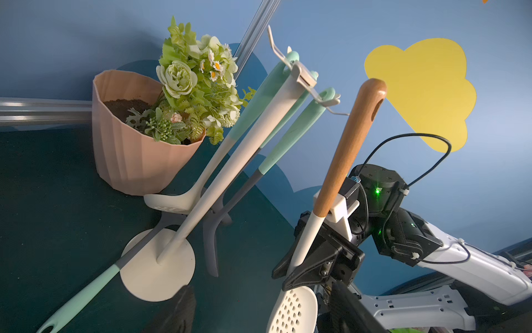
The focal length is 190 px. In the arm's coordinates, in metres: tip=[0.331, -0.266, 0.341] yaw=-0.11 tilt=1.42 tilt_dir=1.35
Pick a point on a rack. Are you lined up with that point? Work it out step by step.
Rack: pixel (150, 279)
Going straight down, the gripper lands: below the picture
Error right in the picture ≈ -0.020 m
Error up in the picture ≈ 0.125 m
Picture right, in the arm's axes = (cos(yaw), sin(yaw)) = (cos(-0.11), sin(-0.11)) = (0.994, -0.110)
Picture up, in the arm's axes = (-sin(yaw), cos(yaw)) = (0.110, 0.994)
Move = error right × picture right + error up × picture up = -0.020 × (0.994, -0.110) + 0.125 × (0.110, 0.994) = (-0.006, 0.126) m
New position = tip + move = (0.331, -0.266) + (-0.006, 0.126) = (0.325, -0.140) m
Length of the move = √((-0.006)² + 0.126²) = 0.126 m
Lined up (within 0.02 m)? 0.126 ≥ 0.02, so no
